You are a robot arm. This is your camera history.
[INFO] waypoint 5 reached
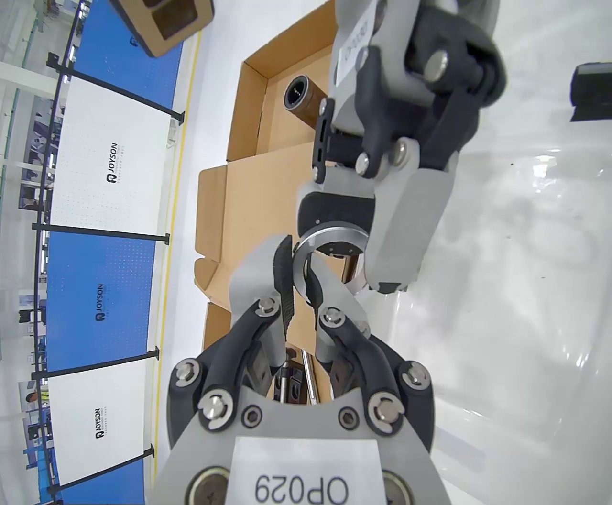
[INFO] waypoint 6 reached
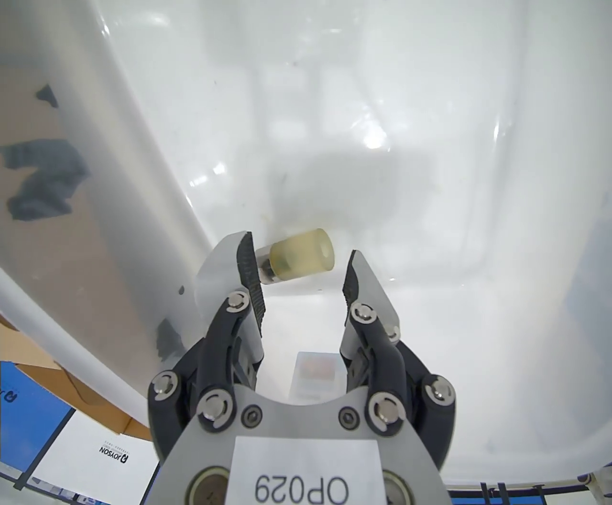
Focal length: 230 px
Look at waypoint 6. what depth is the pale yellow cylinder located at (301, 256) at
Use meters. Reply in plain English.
The pale yellow cylinder located at (301, 256) sits about 0.12 m away.
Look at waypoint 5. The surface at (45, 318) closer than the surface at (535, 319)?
no
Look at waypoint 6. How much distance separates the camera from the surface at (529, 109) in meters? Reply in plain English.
Its depth is about 0.09 m.
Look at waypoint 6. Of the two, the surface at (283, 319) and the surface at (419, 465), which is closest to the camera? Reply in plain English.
The surface at (419, 465) is in front.
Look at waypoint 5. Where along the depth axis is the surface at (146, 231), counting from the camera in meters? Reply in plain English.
Around 2.61 m.
